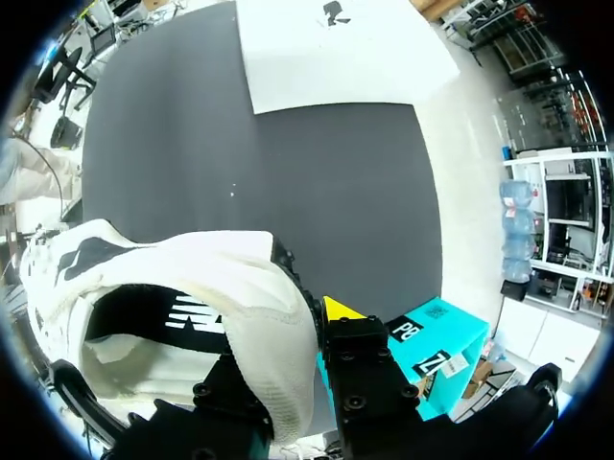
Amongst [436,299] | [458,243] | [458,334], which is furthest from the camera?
[436,299]

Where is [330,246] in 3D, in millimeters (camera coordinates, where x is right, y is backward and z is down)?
(34, -309, 32)

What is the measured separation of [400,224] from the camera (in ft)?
1.081

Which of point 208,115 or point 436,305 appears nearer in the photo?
point 208,115

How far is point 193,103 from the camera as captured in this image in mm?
250

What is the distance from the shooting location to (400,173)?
1.058 feet

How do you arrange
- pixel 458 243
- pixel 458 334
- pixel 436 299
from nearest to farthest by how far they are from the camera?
pixel 458 334
pixel 458 243
pixel 436 299

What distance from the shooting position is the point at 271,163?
0.284m

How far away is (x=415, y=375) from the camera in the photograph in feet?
0.633

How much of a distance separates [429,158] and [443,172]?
0.132 feet

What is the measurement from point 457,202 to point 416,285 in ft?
0.584

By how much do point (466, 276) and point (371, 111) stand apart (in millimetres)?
375

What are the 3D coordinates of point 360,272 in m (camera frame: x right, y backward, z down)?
(0.085, -0.322, 0.077)

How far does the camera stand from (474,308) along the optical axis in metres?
0.303

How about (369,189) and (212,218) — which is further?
(369,189)

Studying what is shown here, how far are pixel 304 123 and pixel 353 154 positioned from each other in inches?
3.62

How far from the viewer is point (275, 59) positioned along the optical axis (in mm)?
263

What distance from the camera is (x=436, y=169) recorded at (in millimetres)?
327

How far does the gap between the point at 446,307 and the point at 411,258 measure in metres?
0.137

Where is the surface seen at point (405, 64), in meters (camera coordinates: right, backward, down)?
(0.203, -0.288, -0.339)

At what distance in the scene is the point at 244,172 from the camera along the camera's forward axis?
0.278m

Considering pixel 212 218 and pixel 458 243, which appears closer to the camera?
pixel 212 218

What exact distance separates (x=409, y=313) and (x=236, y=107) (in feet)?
1.584
